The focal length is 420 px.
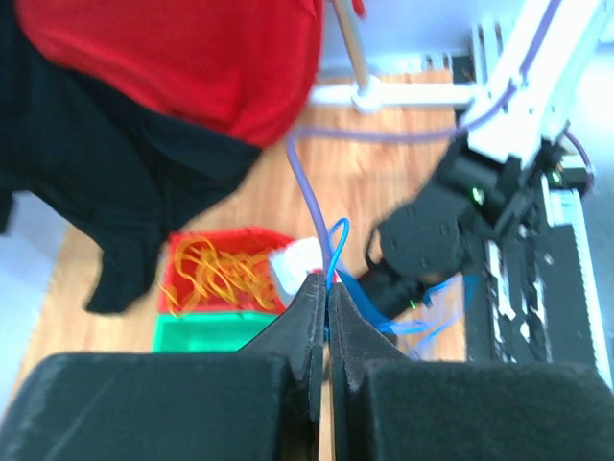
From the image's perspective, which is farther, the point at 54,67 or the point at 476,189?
the point at 54,67

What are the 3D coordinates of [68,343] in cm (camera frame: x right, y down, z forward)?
(-39.0, 18.5, 69.3)

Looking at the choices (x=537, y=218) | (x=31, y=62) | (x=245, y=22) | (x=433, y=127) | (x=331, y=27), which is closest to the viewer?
(x=31, y=62)

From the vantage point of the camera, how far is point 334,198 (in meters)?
0.675

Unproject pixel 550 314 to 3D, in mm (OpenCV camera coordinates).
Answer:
(319, 110, 522)

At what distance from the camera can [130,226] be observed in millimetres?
662

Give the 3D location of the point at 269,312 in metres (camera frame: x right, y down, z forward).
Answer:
(-0.050, 0.111, 0.562)

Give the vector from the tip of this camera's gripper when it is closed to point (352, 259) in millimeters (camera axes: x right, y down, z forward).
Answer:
(62, 24, 477)

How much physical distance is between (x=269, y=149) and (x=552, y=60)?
51.7cm

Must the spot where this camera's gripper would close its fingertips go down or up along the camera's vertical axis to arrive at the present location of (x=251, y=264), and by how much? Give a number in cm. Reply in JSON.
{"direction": "down", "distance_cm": 3.3}

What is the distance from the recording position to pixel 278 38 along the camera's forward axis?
2.056 ft

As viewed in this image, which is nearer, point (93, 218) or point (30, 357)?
point (93, 218)

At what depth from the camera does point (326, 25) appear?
29.76 inches

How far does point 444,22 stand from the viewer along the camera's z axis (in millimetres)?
735

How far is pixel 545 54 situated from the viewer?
0.292m

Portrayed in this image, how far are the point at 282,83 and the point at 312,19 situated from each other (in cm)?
11.2

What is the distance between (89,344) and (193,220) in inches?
10.18

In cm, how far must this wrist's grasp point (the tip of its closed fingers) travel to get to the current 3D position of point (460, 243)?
18.4

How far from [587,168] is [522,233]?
13.9 centimetres

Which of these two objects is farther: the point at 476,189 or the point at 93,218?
the point at 93,218

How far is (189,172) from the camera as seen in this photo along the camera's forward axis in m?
0.702

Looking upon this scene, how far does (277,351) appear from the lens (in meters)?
0.082

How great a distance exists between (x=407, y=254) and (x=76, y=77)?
510 mm

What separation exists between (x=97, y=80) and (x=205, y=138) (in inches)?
6.57

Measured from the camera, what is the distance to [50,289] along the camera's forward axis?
747 millimetres

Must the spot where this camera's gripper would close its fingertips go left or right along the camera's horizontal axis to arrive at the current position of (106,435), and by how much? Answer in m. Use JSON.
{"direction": "left", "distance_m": 0.022}

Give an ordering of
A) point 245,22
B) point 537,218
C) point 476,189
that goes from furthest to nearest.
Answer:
point 245,22
point 537,218
point 476,189
